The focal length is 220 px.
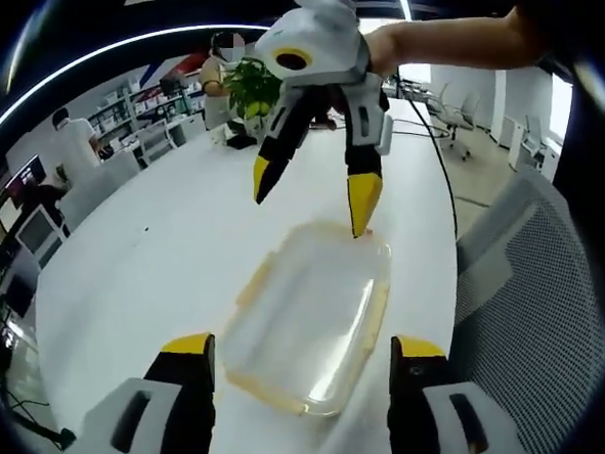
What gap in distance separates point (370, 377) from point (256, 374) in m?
0.113

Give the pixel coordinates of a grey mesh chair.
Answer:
(532, 291)

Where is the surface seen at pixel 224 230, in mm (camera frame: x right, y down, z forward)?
(-135, 5, 359)

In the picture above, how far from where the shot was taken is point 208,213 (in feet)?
1.348

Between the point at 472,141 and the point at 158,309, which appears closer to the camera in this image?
the point at 158,309

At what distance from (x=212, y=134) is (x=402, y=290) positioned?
0.777 meters

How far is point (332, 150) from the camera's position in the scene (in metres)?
0.569

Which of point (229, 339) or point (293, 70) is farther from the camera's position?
point (229, 339)

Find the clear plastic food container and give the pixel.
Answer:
[312,317]

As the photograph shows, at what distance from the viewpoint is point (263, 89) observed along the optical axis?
60.4 cm

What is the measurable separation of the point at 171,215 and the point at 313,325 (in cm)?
40.2

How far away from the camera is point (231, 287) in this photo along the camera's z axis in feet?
0.871

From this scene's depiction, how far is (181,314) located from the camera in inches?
9.38

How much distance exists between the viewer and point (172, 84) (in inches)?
111.50

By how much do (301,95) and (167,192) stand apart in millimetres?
530

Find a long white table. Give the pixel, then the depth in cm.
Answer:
[164,262], 31.8 cm

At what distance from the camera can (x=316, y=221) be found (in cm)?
34.7

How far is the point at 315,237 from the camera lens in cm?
31.8

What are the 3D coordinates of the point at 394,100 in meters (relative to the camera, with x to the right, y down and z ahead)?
(0.664, -0.928, 1.279)

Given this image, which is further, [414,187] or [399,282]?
[414,187]
